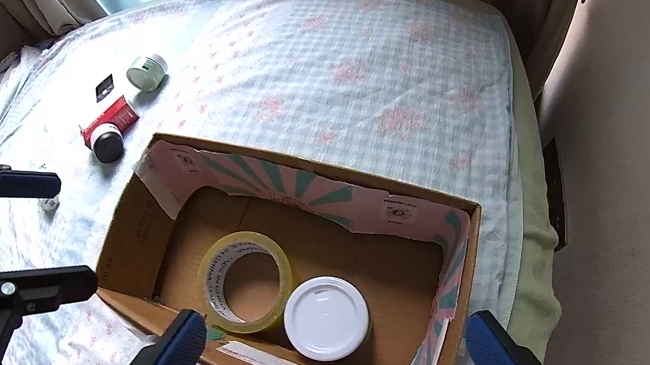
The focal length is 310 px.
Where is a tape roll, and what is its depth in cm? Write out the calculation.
Location: (217, 262)
Edge pixels: (246, 231), (246, 333)
Apparent size = 333 − 231 = 102 px
True size ≈ 9.4 cm
Depth = focal length × true size ÷ apparent size = 310 × 9.4 ÷ 102 = 28.6 cm
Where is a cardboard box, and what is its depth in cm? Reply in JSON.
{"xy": [172, 214], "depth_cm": 31.4}
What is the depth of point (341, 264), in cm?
30.3
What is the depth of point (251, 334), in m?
0.27
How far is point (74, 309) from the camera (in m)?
0.32
